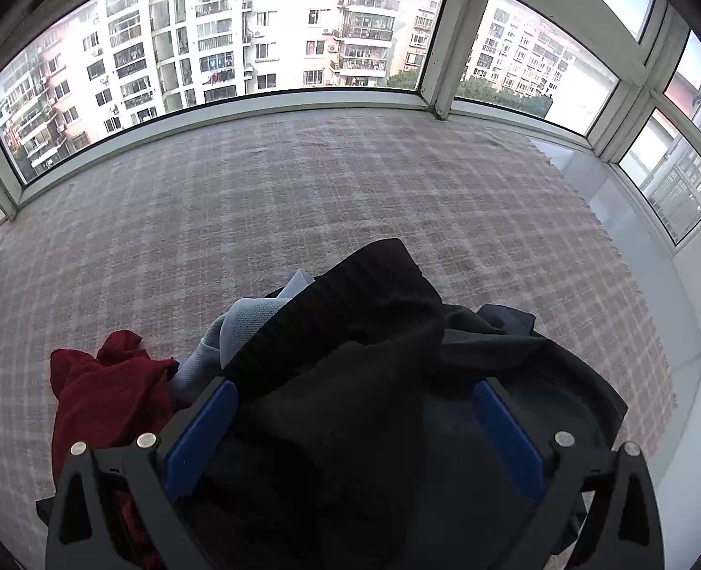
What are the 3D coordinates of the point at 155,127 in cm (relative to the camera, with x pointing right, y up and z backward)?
(-32.7, 26.8, -34.4)

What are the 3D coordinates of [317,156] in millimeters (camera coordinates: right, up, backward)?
(-43, 168, -348)

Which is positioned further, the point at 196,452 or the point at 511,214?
the point at 511,214

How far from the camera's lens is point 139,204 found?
283mm

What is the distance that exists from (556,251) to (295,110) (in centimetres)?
44.9

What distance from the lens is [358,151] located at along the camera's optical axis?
1.188ft

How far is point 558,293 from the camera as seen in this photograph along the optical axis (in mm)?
280

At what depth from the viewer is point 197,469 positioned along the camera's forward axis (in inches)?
2.62

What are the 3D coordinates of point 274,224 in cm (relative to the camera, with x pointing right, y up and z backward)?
(-7.7, 6.2, -28.1)

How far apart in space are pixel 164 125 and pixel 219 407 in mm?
481

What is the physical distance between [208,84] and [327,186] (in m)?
0.291

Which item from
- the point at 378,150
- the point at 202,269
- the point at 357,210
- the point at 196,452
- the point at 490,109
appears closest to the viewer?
the point at 196,452

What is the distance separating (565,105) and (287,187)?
78.7 centimetres

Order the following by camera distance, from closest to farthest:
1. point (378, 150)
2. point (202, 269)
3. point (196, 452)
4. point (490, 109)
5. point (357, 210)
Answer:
point (196, 452) → point (202, 269) → point (357, 210) → point (378, 150) → point (490, 109)

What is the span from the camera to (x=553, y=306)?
0.269 m

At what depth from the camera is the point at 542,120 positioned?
1.789 ft

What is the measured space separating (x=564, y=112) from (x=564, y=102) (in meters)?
0.041

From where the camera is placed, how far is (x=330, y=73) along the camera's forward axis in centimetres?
38.7

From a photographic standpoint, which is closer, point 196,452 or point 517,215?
point 196,452

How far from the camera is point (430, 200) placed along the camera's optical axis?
32.6 centimetres

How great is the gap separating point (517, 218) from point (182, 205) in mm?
425

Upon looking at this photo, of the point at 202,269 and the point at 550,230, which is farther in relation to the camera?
the point at 550,230

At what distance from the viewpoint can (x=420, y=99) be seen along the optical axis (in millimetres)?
449
